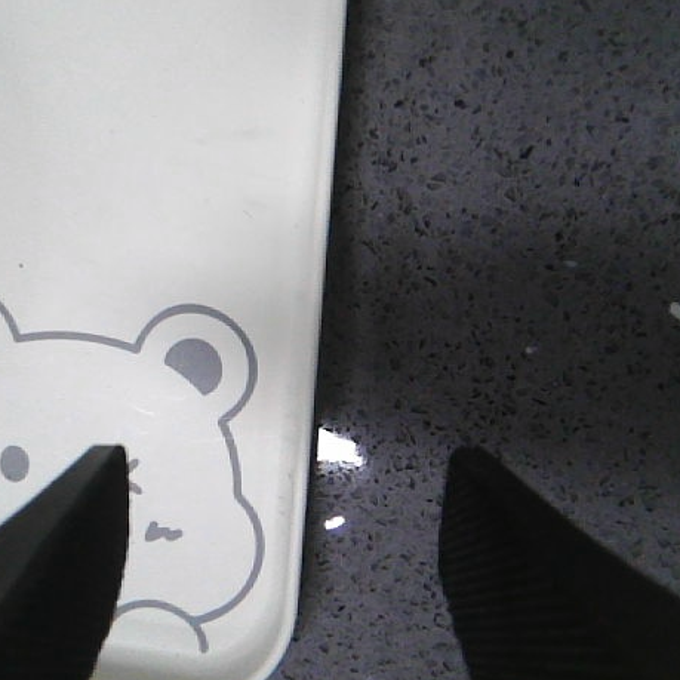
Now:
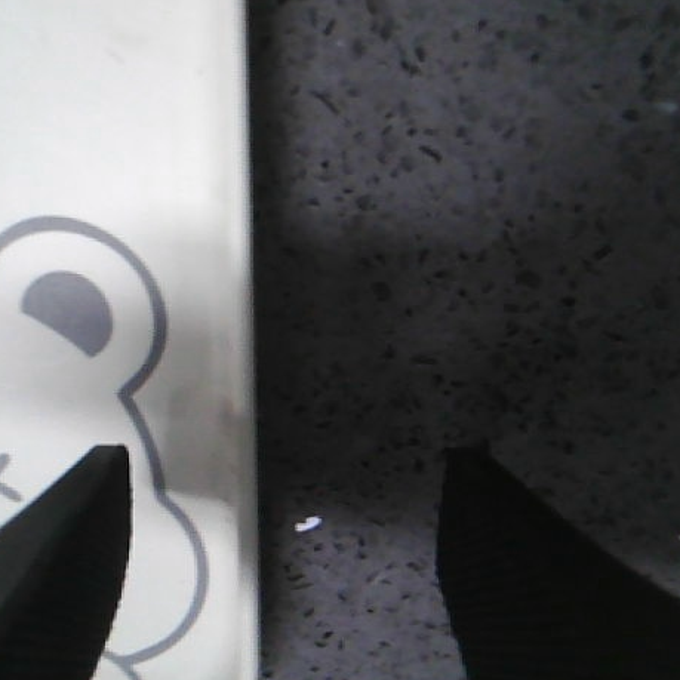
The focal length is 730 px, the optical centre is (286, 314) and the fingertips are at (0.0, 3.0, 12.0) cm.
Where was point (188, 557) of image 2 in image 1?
[251, 540]
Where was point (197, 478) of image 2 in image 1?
[264, 481]
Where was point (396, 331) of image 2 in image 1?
[402, 390]
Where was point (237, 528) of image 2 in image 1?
[288, 519]
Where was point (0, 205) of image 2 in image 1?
[161, 295]
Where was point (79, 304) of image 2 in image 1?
[201, 360]
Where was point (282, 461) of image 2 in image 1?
[320, 476]
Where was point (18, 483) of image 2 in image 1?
[140, 481]
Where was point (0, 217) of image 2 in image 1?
[160, 302]
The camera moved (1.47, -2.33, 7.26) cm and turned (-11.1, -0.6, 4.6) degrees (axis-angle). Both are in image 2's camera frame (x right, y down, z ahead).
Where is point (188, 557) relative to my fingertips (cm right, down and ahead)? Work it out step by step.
In image 1: (251, 540)
Lens distortion: small
Corrected for the turn = (251, 540) rotated by (11.1, 0.6, -4.6) degrees = (272, 394)
Shift in y = 394 - 557 = -163 px
Pixels from centre = 394 - 314 = 80 px
Depth = (focal length · move down - pixels from centre · move ahead) / shift = (730 · (-2.33) - 80 · 7.26) / (-163) = (-1700.9 - 580.8) / (-163) = -2281.7 / (-163) = 14.0 cm
Right of the camera = (x - centre x) · depth / focal length = (188 - 286) · 14.0 / 730 = -1.9 cm
Down from the camera = (y - centre y) · depth / focal length = (557 - 314) · 14.0 / 730 = 4.7 cm
Offset = (right, down, depth) - fingertips = (-1.9, 4.7, 14.0) - (0.0, 3.0, 12.0) = (-1.9, 1.7, 2.0) cm
Between the fingers? no
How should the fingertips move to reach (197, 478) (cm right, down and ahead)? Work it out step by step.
In image 1: (264, 481)
Lens distortion: small
Corrected for the turn = (264, 481) rotated by (11.1, 0.6, -4.6) degrees = (280, 338)
Shift in y = 338 - 478 = -140 px
Pixels from centre = 338 - 314 = 24 px
Depth = (focal length · move down - pixels from centre · move ahead) / shift = (730 · (-2.33) - 24 · 7.26) / (-140) = (-1700.9 - 174.24) / (-140) = -1875.14 / (-140) = 13.4 cm
Right of the camera = (x - centre x) · depth / focal length = (197 - 286) · 13.4 / 730 = -1.6 cm
Down from the camera = (y - centre y) · depth / focal length = (478 - 314) · 13.4 / 730 = 3.0 cm
Offset = (right, down, depth) - fingertips = (-1.6, 3.0, 13.4) - (0.0, 3.0, 12.0) = (-1.6, 0.0, 1.4) cm
Between the fingers? maybe
